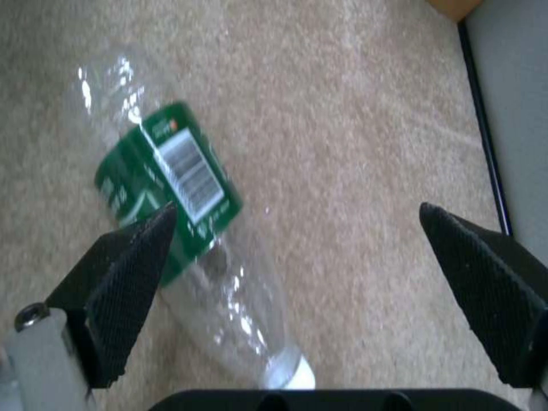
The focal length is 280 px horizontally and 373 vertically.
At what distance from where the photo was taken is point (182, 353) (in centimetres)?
17.2

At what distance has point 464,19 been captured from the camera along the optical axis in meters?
0.49

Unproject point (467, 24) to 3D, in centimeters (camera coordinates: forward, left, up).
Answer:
(48.9, -34.9, 24.2)

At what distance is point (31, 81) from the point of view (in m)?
0.17

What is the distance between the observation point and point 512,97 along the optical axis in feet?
1.36

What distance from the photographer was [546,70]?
381mm

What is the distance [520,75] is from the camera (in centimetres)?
40.8

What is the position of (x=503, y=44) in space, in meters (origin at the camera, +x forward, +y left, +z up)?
(0.432, -0.366, 0.190)

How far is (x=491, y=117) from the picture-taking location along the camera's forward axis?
445 mm

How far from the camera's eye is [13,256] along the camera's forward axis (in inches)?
5.94
